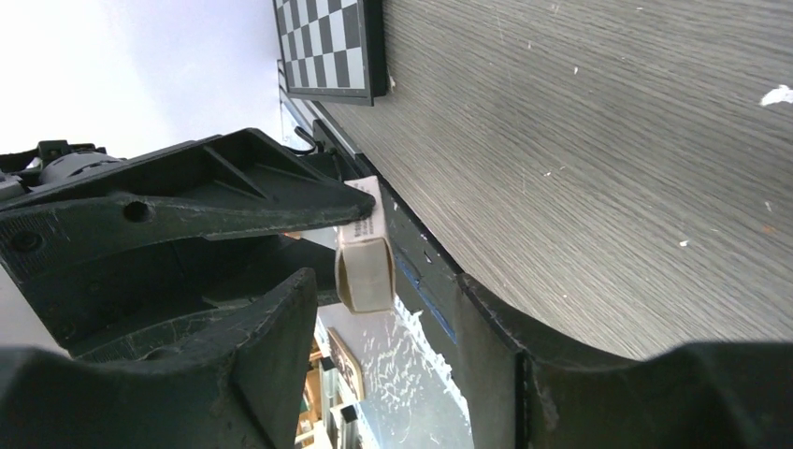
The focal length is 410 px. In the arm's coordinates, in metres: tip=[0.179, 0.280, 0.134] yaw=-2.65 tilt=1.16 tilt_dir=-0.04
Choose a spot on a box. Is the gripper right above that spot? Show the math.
Box: pixel (365, 256)
Where the gripper would land: (383, 278)
Gap right in the picture ~ 0.008 m (measured parallel to the ground, though from here the point appears left of the landing spot)
Gap up in the picture ~ 0.016 m
Picture right, in the arm's axes = (cos(yaw), sin(yaw)) = (cos(-2.65), sin(-2.65)) = (-0.882, -0.472)
Picture up, in the arm's axes = (-sin(yaw), cos(yaw)) = (0.472, -0.882)
Move = gap right * picture right + gap up * picture up = 0.008 * (-0.882, -0.472) + 0.016 * (0.472, -0.882) = (0.000, -0.018) m
Goal = tip + move = (0.179, 0.280) + (0.000, -0.018) = (0.179, 0.262) m
Distance to move = sqrt(0.000**2 + (-0.018)**2) = 0.018 m
Lined up (within 0.02 m)? 0.018 < 0.02, so yes
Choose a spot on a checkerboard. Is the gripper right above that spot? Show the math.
Checkerboard: pixel (328, 28)
Where the gripper would land: (383, 278)
Gap right in the picture ~ -0.319 m
Gap up in the picture ~ 0.108 m
Picture right, in the arm's axes = (cos(yaw), sin(yaw)) = (cos(-2.65), sin(-2.65)) = (-0.882, -0.472)
Picture up, in the arm's axes = (-sin(yaw), cos(yaw)) = (0.472, -0.882)
Move = gap right * picture right + gap up * picture up = -0.319 * (-0.882, -0.472) + 0.108 * (0.472, -0.882) = (0.332, 0.055) m
Goal = tip + move = (0.179, 0.280) + (0.332, 0.055) = (0.511, 0.335) m
Distance to move = sqrt(0.332**2 + 0.055**2) = 0.337 m
Lined up (within 0.02 m)? 0.337 >= 0.02, so no
